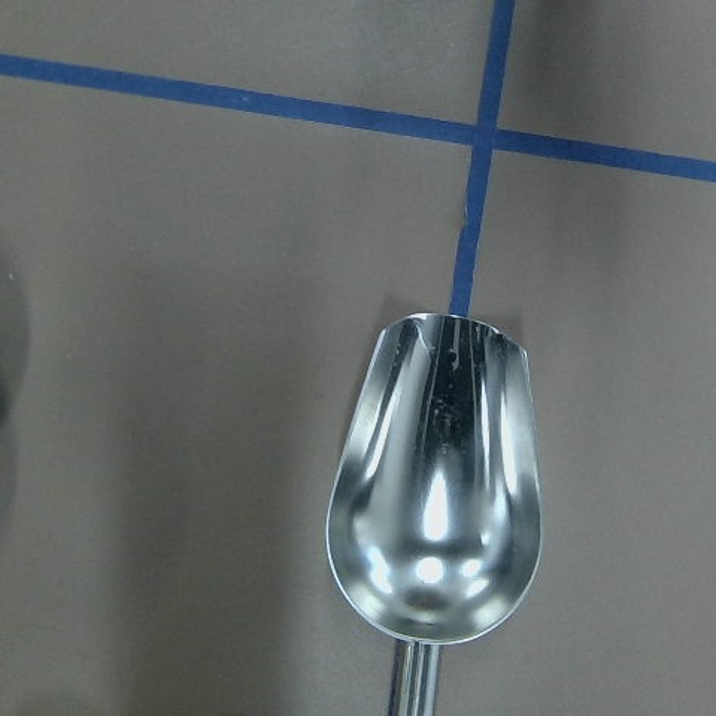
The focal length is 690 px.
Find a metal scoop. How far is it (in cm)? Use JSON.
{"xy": [436, 495], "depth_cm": 31.9}
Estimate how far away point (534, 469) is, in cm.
32.7
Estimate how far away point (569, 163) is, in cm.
34.3
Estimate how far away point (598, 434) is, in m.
0.35
